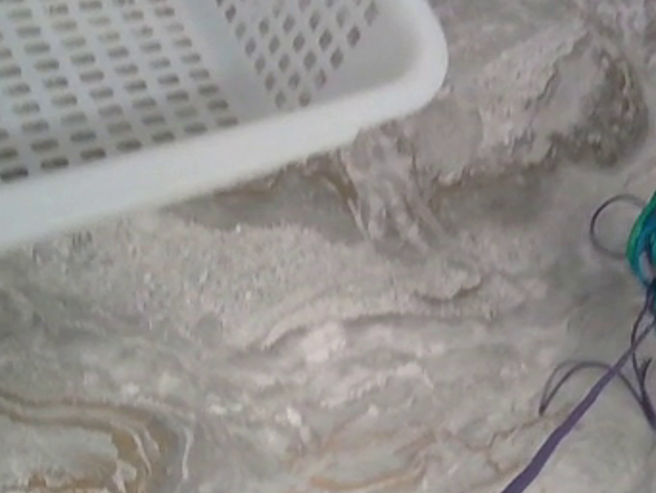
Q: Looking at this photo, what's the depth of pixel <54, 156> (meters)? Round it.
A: That's 0.33 m.
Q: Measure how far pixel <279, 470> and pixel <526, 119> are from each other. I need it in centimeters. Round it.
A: Estimated: 26 cm.
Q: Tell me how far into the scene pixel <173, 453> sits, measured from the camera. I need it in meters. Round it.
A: Looks like 0.30 m.
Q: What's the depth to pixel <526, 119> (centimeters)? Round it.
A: Its depth is about 45 cm.
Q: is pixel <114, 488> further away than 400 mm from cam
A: No.
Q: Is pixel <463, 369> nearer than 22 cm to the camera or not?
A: No.
